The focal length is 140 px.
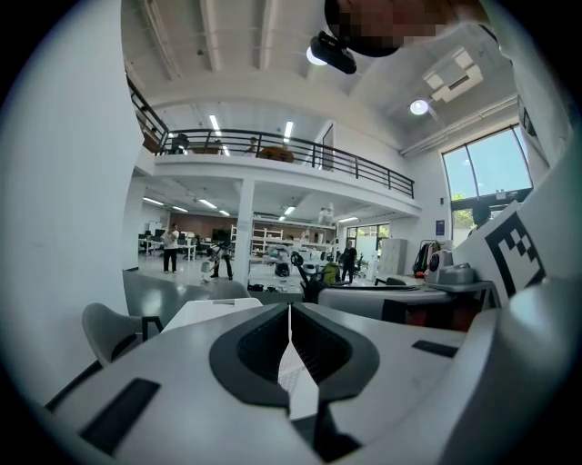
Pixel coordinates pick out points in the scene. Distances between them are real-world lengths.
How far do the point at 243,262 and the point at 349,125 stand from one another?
201.72 inches

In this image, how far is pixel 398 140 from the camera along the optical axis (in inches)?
147.07

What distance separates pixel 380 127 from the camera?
3515 mm

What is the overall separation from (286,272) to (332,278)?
108.1cm

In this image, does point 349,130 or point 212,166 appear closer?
point 212,166

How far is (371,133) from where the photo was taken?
3.719m

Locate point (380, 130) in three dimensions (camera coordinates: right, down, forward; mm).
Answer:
(3162, -3603, 3583)

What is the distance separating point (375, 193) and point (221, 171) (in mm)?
3789

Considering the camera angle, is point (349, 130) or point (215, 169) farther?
point (349, 130)

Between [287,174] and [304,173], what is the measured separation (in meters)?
0.359

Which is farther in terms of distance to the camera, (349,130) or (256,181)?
(349,130)

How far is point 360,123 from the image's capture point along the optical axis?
11.522 ft

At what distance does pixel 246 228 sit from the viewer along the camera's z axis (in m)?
2.678

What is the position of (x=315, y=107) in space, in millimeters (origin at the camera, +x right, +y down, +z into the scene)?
(758, -3767, 3204)

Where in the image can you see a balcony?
(273, 145)

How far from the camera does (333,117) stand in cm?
343.7

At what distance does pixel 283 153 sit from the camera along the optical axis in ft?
10.667

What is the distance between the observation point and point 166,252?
3.346 meters
